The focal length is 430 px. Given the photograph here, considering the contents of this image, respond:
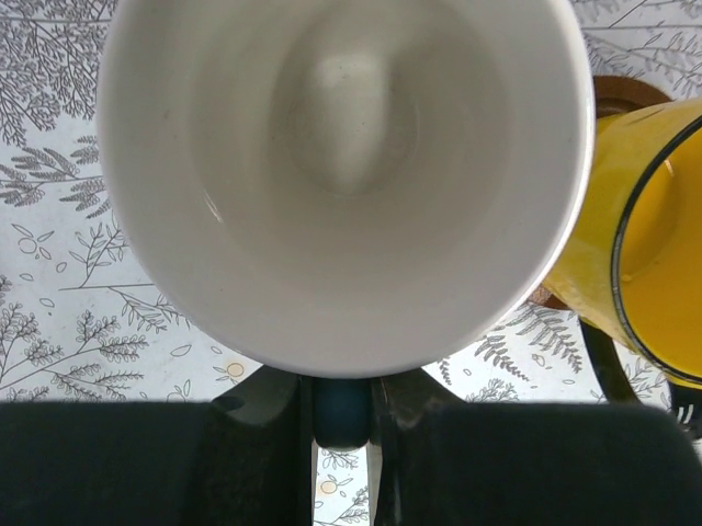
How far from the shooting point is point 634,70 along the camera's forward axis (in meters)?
0.19

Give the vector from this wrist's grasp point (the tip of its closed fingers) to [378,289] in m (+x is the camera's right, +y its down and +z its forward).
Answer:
(0.009, -0.014, -0.055)

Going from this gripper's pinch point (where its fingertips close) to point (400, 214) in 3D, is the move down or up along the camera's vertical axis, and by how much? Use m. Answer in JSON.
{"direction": "up", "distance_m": 0.034}

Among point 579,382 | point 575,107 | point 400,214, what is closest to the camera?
point 575,107

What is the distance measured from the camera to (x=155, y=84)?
0.08 m

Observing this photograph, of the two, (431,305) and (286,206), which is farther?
(286,206)

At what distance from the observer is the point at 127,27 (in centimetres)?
7.0

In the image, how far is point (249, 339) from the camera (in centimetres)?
8.3

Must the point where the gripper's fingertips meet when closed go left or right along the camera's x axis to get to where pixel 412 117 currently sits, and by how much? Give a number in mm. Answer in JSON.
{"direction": "right", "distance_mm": 22}

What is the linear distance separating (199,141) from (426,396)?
0.07 metres

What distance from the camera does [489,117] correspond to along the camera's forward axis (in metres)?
0.09

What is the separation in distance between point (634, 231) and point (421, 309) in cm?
16.2

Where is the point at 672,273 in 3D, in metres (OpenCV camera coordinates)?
(0.137, 0.002, 0.181)

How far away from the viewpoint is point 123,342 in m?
0.22

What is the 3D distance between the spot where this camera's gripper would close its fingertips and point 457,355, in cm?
10.1

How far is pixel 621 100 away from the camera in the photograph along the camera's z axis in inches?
7.35

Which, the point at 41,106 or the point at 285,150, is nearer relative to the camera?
the point at 285,150

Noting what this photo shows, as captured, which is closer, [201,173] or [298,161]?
[201,173]

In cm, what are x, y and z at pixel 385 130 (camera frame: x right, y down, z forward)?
(1.0, -4.5, 13.8)

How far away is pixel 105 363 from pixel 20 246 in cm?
7.0

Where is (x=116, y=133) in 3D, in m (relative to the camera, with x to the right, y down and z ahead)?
(-0.042, -0.024, 0.075)

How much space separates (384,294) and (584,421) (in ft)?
0.20

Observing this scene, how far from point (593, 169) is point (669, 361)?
0.07 metres

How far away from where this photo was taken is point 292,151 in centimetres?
13.9

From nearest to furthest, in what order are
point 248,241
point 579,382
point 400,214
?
1. point 248,241
2. point 400,214
3. point 579,382

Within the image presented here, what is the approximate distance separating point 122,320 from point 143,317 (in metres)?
0.01

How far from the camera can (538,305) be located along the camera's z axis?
221 millimetres
